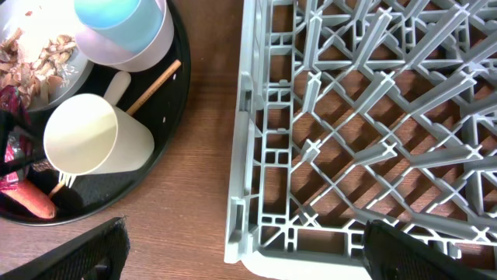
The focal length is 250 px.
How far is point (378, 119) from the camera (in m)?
0.272
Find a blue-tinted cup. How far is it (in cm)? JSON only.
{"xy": [125, 19], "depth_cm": 23.9}
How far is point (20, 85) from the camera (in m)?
0.346
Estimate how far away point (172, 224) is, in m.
0.291
